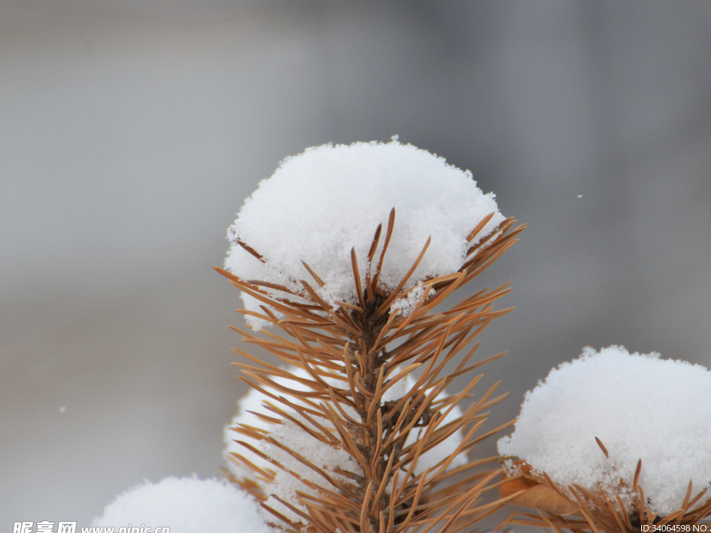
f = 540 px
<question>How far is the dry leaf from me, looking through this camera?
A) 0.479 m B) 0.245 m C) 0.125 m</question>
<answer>C) 0.125 m</answer>
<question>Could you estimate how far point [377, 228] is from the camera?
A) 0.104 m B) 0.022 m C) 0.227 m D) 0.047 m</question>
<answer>A) 0.104 m</answer>
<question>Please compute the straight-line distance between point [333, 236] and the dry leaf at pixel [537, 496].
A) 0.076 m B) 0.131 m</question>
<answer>A) 0.076 m</answer>
